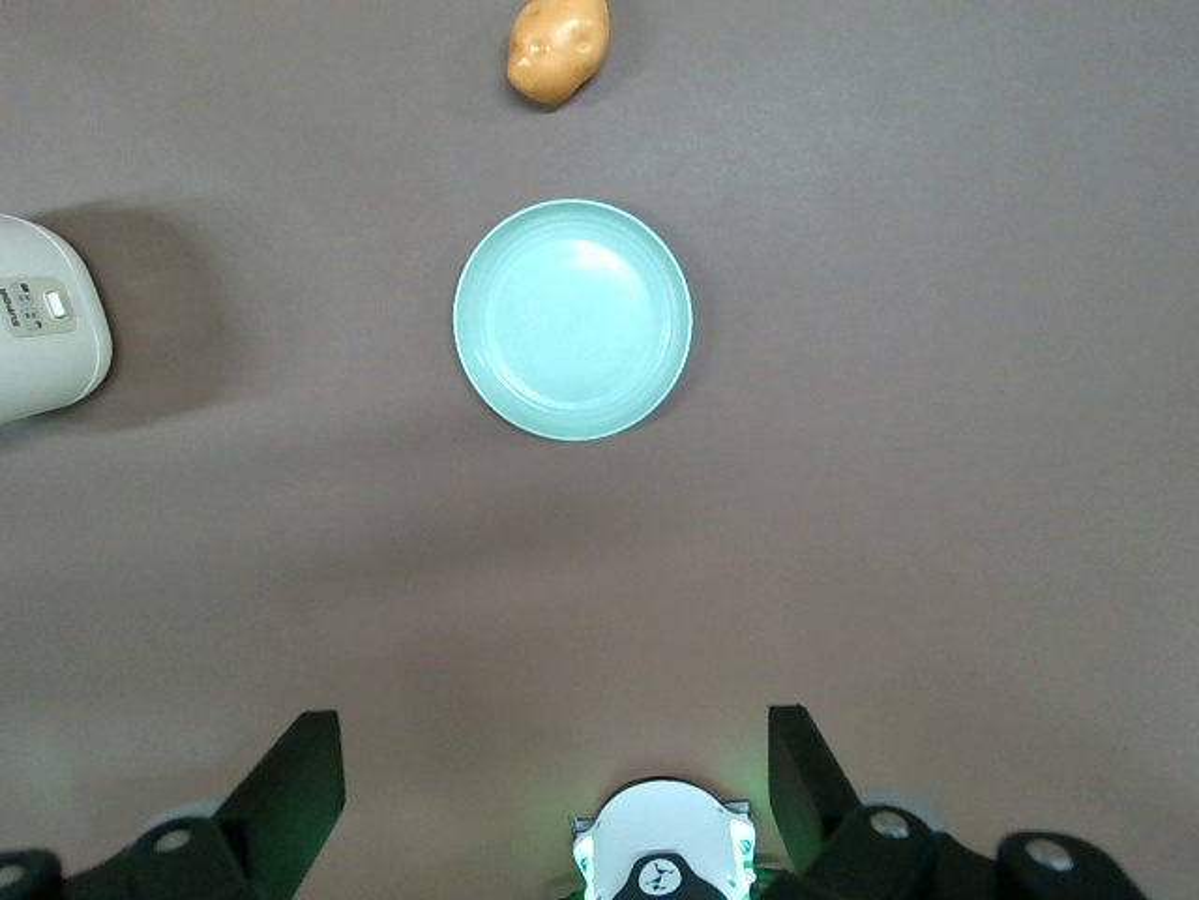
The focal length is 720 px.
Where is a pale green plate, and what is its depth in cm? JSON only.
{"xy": [574, 321], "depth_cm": 61.3}
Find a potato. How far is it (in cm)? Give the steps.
Position in the image: (559, 47)
Edge pixels: (508, 53), (606, 53)
Size in pixels = 606 - 508 = 98 px
True size ≈ 7.2 cm
Depth = focal length × true size / size in pixels = 720 × 7.2 / 98 = 52.9 cm
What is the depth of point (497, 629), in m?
0.698
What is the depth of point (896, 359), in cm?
62.6
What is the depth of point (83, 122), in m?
0.588
